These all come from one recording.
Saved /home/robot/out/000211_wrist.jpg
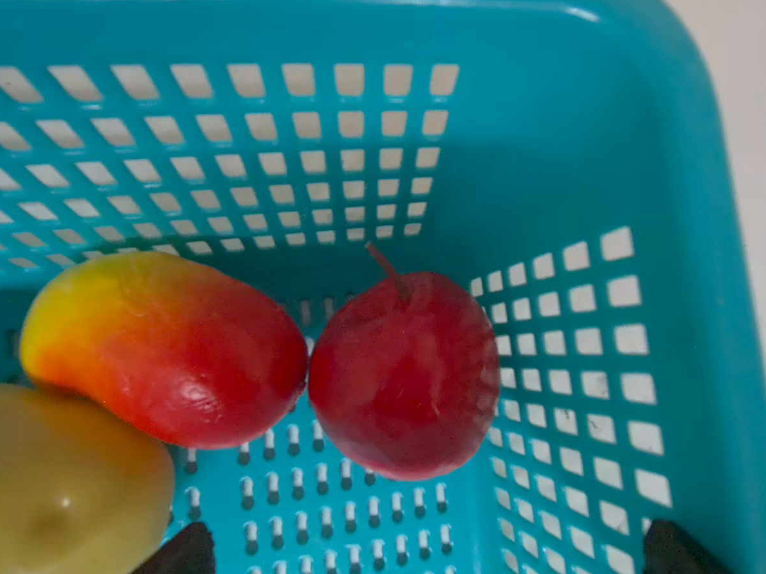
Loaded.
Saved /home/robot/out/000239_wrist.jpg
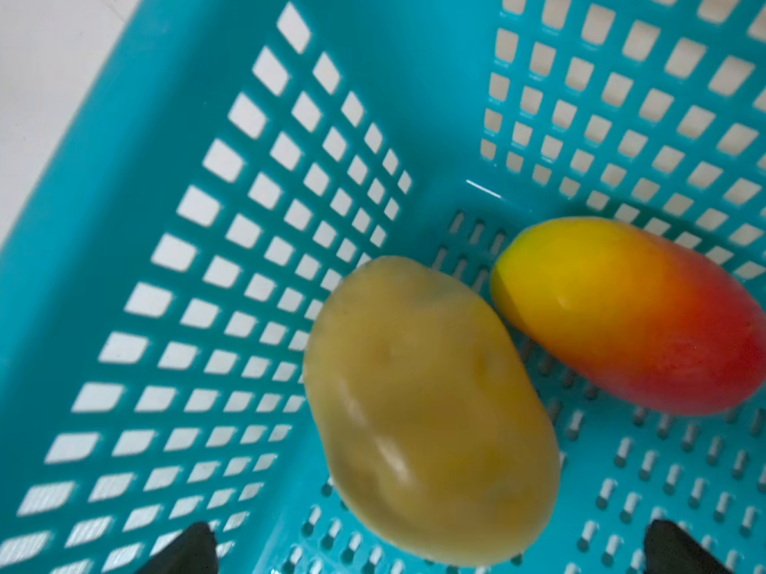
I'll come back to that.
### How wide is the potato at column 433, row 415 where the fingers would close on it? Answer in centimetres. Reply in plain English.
6.4 cm wide.

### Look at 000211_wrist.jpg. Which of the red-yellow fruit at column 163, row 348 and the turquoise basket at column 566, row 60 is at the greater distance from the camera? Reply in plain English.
It would be the red-yellow fruit.

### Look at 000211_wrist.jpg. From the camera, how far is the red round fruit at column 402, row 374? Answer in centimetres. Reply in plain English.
Somewhere near 12.1 cm.

